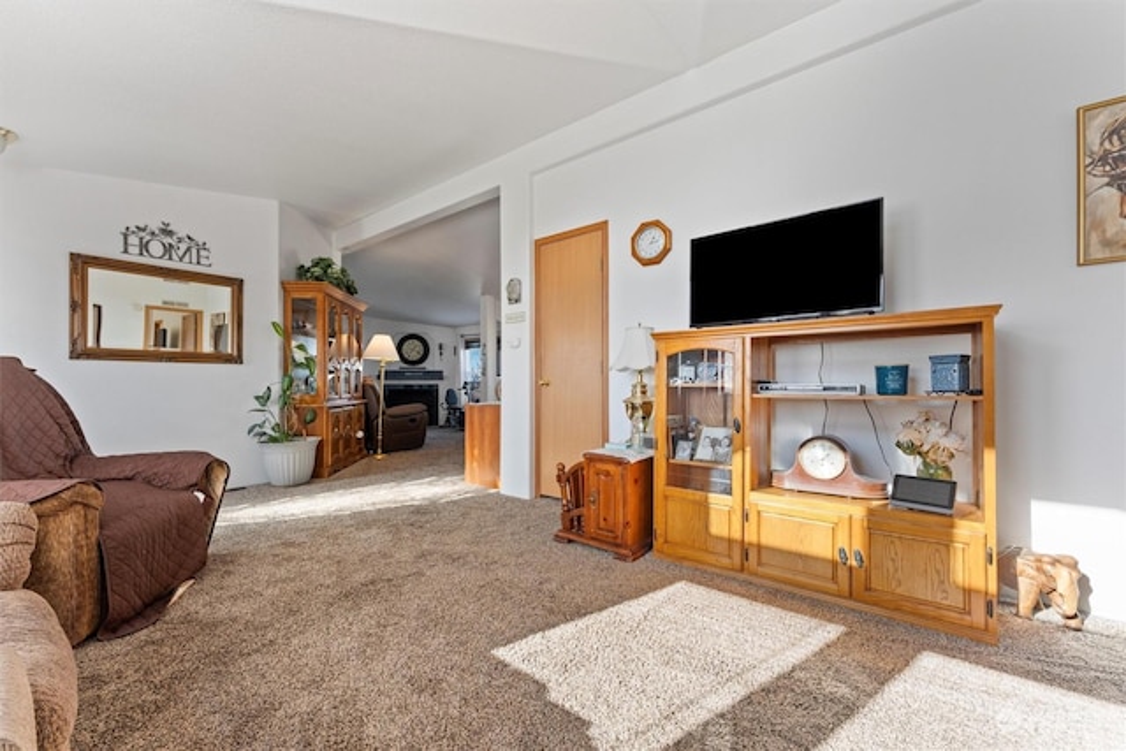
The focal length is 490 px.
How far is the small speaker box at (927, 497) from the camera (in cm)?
187.9
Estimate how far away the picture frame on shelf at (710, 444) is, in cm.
241.9
